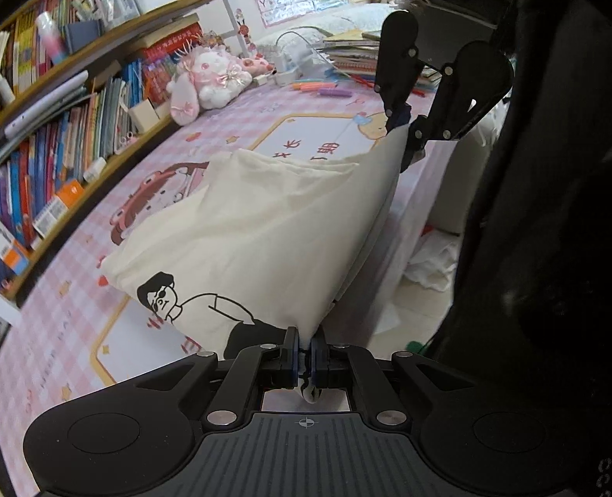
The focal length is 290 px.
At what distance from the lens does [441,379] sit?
0.239ft

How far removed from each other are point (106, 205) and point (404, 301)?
96.7 cm

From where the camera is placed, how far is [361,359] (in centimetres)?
8.9

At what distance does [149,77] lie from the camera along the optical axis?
22.27 inches

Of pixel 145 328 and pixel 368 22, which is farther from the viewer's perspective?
pixel 368 22

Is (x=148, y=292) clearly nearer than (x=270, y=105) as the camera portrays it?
Yes

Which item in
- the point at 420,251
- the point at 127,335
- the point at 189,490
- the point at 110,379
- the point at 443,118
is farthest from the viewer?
the point at 420,251

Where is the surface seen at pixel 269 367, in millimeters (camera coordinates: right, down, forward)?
(-12, 40, 91)

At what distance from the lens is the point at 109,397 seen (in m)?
0.05

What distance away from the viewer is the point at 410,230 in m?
0.27

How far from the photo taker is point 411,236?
26.8cm

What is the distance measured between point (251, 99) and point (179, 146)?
208 mm

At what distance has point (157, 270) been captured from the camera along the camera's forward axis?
0.893 feet

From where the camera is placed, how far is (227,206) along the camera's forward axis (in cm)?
31.0

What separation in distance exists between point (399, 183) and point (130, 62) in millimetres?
734

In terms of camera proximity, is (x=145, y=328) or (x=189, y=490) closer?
(x=189, y=490)

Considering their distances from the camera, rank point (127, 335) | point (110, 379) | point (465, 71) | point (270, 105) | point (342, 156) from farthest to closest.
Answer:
point (270, 105)
point (342, 156)
point (127, 335)
point (110, 379)
point (465, 71)

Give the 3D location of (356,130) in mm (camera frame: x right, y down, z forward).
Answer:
(75, -177, 404)

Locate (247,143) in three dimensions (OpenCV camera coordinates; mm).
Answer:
(-97, -176, 457)

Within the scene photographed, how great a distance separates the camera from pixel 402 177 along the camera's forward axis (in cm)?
30.9

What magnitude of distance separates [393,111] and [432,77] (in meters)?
0.34

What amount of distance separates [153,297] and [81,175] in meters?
0.51

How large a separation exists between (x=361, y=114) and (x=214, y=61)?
0.41 meters
